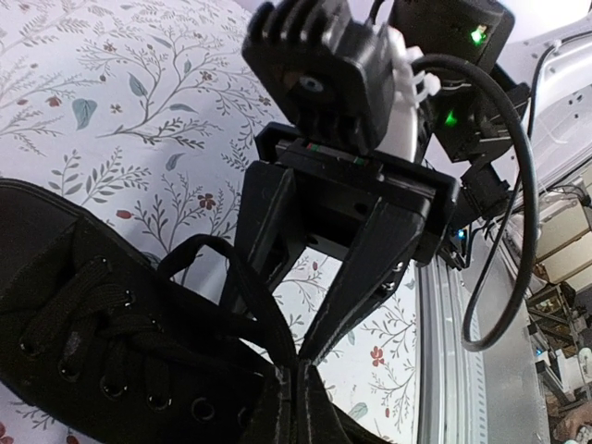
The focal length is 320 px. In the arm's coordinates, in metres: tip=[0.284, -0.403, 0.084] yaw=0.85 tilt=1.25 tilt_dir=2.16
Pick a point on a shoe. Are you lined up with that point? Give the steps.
Shoe: pixel (130, 358)
Going straight down, the gripper lands at: (201, 397)
Offset right in the picture ~ -0.047 m
Offset up in the picture ~ 0.001 m
Picture right, in the arm's axes = (cos(yaw), sin(yaw)) = (cos(0.85), sin(0.85)) = (0.660, 0.751)
Picture up, in the arm's axes = (-sin(yaw), cos(yaw)) = (-0.751, 0.660)
Move = offset right * picture right + offset up * picture up = -0.047 * (0.660, 0.751) + 0.001 * (-0.751, 0.660) = (-0.032, -0.035) m
Goal = tip + move = (0.284, -0.403) + (-0.032, -0.035) = (0.252, -0.438) m
Length of the move = sqrt((-0.032)**2 + (-0.035)**2) = 0.047 m
Lined up (within 0.02 m)? 0.047 >= 0.02, so no
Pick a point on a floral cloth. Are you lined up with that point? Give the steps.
Floral cloth: pixel (134, 106)
Going straight down, the gripper lands at: (201, 397)
Offset right in the picture ~ -0.099 m
Offset up in the picture ~ 0.184 m
Picture right, in the arm's axes = (cos(yaw), sin(yaw)) = (cos(0.85), sin(0.85)) = (0.660, 0.751)
Picture up, in the arm's axes = (-sin(yaw), cos(yaw)) = (-0.751, 0.660)
Move = offset right * picture right + offset up * picture up = -0.099 * (0.660, 0.751) + 0.184 * (-0.751, 0.660) = (-0.204, 0.047) m
Goal = tip + move = (0.284, -0.403) + (-0.204, 0.047) = (0.080, -0.356) m
Length of the move = sqrt((-0.204)**2 + 0.047**2) = 0.209 m
Lined up (within 0.02 m)? 0.209 >= 0.02, so no
